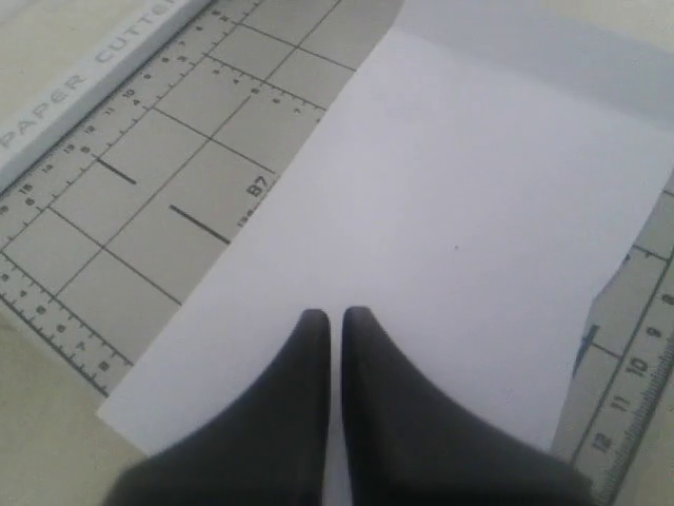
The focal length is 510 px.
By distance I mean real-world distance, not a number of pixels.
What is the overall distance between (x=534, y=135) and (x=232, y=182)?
0.316 ft

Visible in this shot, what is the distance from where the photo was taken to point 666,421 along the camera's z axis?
114 millimetres

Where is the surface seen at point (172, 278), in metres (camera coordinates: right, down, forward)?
(-0.047, 0.014, 0.151)

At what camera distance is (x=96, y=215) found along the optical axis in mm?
168

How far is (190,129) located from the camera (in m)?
0.18

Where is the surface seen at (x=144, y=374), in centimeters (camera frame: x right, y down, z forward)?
(-5.0, 3.9, 13.8)

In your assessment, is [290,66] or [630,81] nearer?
[630,81]

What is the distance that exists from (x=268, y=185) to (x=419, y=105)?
0.06 m

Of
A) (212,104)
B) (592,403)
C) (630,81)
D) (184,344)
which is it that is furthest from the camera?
(212,104)

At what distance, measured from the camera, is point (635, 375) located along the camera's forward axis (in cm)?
11.9

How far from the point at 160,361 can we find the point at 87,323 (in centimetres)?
2.7

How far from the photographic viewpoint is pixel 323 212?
0.15 m

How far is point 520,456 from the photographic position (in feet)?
0.21

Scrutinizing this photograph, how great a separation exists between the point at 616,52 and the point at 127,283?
0.17 metres

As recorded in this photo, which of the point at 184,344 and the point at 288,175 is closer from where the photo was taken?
the point at 184,344

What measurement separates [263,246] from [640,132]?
0.383ft

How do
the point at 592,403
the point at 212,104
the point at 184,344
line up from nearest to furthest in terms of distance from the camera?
the point at 592,403 → the point at 184,344 → the point at 212,104

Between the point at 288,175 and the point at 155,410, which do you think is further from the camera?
the point at 288,175

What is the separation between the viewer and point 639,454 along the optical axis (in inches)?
4.39

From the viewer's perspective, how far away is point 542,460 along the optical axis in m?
0.07

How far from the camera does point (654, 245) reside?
13.5cm

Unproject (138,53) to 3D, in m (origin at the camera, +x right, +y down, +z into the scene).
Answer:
(-0.074, -0.069, 0.199)

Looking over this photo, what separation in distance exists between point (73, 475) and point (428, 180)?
12.7 centimetres
